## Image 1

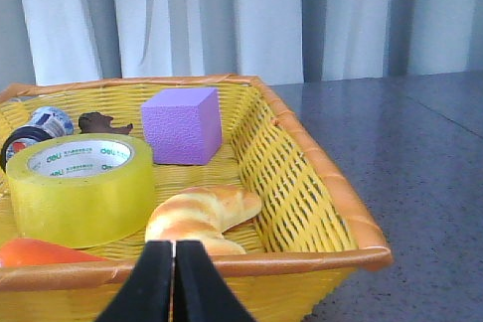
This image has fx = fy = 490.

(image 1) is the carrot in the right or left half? left
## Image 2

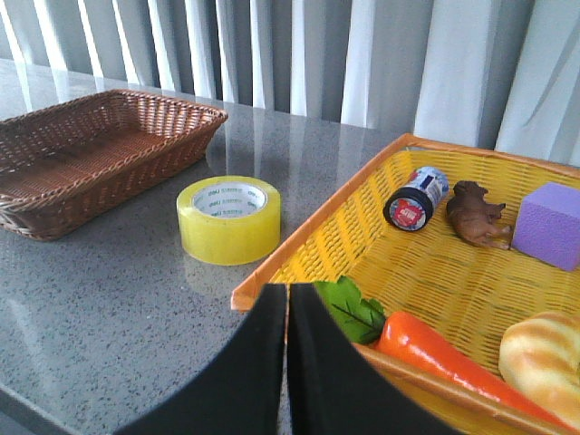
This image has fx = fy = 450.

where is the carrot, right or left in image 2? right
